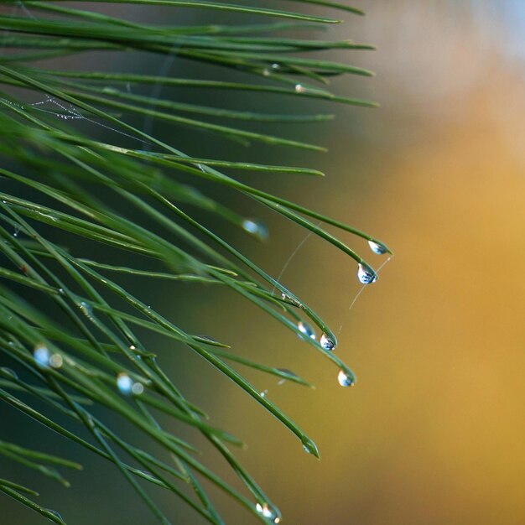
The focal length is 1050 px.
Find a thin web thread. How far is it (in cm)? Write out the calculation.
Location: (73, 115)
Opposite edges: (11, 103), (143, 142)
Span in the image = √((143 - 11)² + (142 - 103)²) = 138 px
Physical span ≈ 2.1 cm
Depth = focal length × physical span / span in the image = 1050 × 2.1 / 138 = 16.0 cm
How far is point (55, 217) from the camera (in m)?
0.136
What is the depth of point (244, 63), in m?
0.140
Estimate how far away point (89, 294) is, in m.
0.130
